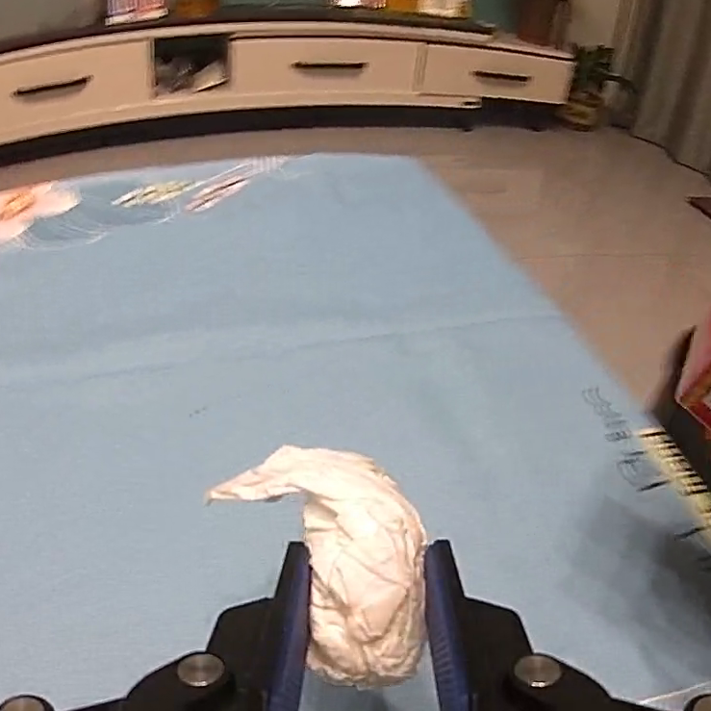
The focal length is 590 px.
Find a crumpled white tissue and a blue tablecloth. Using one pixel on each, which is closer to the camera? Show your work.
Crumpled white tissue: pixel (362, 565), depth ≈ 11.1 cm
Blue tablecloth: pixel (6, 411), depth ≈ 24.6 cm
Compare the depths: 11.1 < 24.6
Closer to the camera: crumpled white tissue
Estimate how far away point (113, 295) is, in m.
0.315
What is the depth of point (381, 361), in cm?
29.5
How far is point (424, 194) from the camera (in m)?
0.441
